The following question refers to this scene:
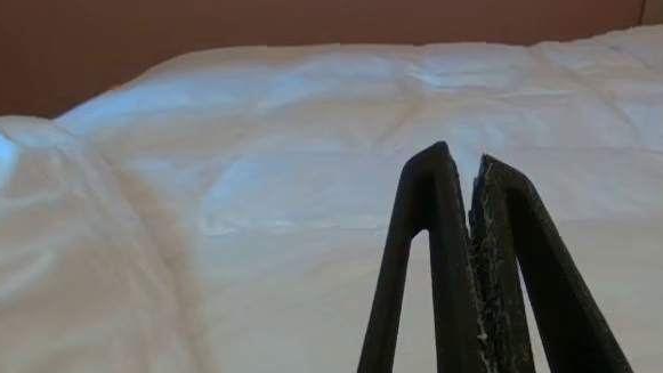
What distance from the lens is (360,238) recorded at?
759 millimetres

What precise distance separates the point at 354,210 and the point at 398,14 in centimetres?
200.4

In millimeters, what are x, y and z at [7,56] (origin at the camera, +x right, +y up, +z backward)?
(-1107, 445, -2688)

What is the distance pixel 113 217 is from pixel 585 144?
68.0 centimetres

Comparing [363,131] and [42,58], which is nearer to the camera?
[363,131]

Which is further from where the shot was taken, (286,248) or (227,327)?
(286,248)

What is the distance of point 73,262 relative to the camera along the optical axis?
0.573 metres

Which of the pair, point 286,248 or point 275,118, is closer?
point 286,248

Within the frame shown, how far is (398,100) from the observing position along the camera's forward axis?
1363 millimetres

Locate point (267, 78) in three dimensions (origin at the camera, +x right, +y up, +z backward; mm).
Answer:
(-130, 224, -1565)

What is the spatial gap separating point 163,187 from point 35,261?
39.8cm

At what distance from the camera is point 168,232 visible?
2.685ft

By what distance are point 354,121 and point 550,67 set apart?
59.8 cm

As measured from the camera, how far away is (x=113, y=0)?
8.664 ft

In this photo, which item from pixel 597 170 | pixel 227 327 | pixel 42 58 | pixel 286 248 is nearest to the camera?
pixel 227 327

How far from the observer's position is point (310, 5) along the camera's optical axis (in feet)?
8.829

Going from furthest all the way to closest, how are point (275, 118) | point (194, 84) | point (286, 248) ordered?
point (194, 84)
point (275, 118)
point (286, 248)

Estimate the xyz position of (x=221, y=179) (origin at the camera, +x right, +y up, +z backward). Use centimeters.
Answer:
(-14.0, 0.8, -97.7)

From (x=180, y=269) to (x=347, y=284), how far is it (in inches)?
6.45

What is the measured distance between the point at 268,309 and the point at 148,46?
224.3cm

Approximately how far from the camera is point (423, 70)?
1.640 metres

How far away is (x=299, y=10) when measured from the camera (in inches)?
106.14

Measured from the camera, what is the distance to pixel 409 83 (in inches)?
59.15
